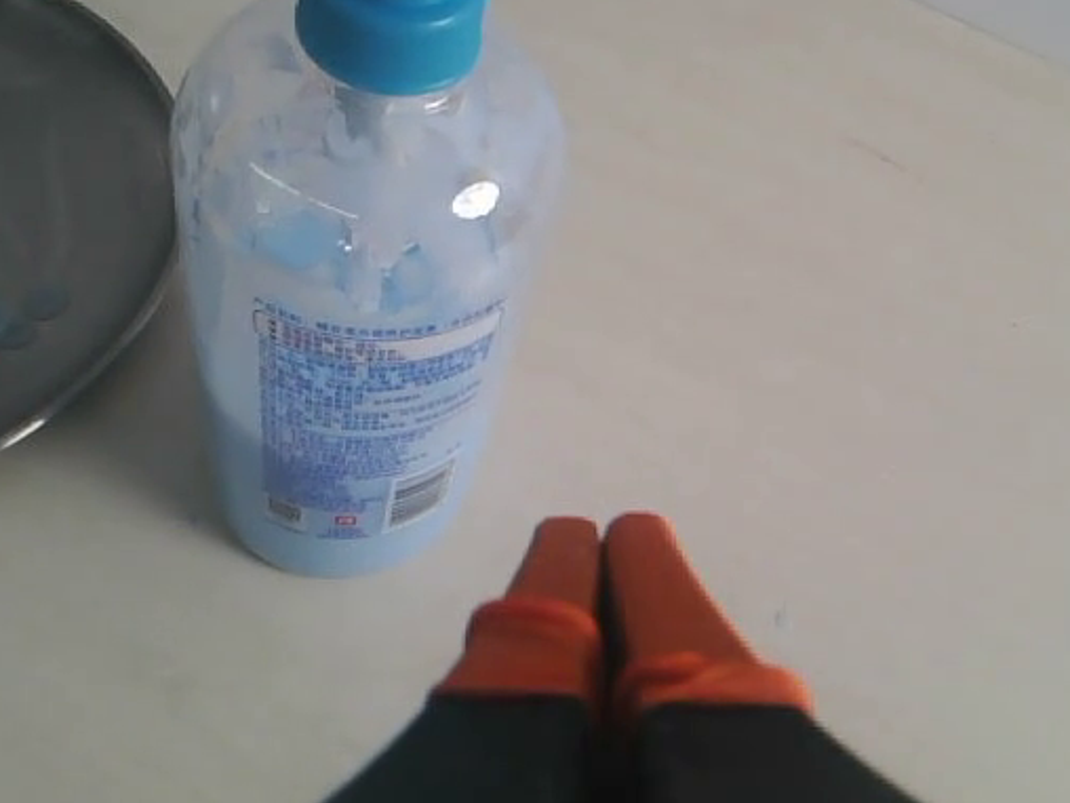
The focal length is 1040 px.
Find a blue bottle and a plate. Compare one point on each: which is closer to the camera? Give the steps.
Blue bottle: at (369, 152), depth ≈ 20.5 cm
Plate: at (47, 220), depth ≈ 39.2 cm
Comparison: 20.5 < 39.2
Closer to the camera: blue bottle
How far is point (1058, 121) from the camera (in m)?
0.58
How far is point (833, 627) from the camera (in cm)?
37.2
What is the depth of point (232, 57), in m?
0.22
